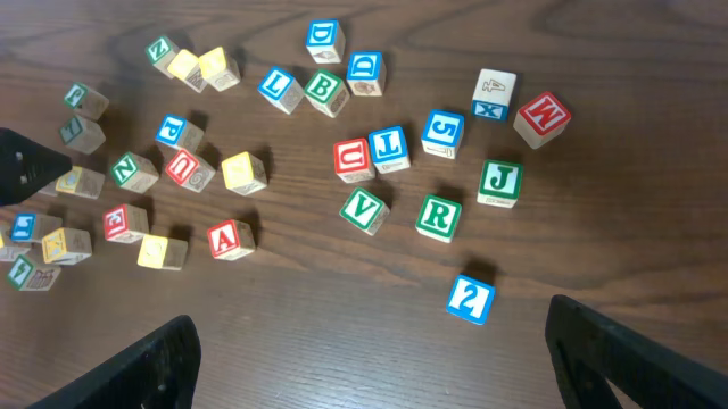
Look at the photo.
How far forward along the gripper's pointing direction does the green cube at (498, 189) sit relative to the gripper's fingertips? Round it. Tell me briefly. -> 20 cm from the fingertips.
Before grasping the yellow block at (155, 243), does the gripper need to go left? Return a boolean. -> true
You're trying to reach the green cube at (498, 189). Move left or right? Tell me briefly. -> Confirmed: right.
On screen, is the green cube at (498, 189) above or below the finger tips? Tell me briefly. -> The green cube at (498, 189) appears above the finger tips in the 2D image.
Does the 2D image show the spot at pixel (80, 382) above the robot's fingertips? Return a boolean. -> False.
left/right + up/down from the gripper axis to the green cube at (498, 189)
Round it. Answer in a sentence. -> Move the gripper 11 cm right and 4 cm down.
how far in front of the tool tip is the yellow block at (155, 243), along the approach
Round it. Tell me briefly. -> About 24 cm along the axis.
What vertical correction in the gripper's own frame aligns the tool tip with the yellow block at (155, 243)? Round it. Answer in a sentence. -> Move 12 cm down.
